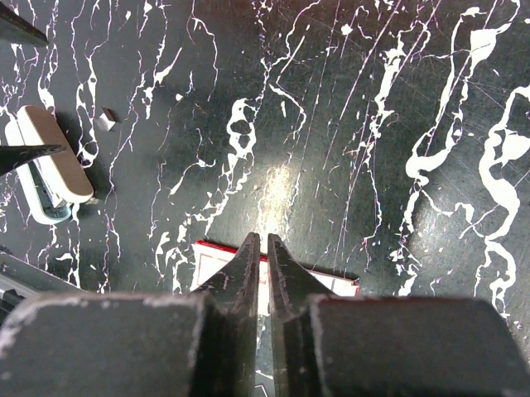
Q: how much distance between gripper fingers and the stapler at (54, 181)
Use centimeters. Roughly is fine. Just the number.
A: 23
